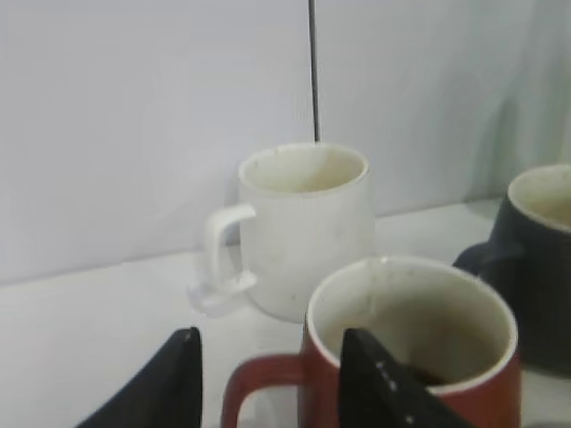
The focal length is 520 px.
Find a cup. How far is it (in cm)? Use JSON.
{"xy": [303, 214], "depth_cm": 29.6}
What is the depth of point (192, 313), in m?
0.346
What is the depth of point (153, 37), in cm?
34.0
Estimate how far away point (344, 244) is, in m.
0.311
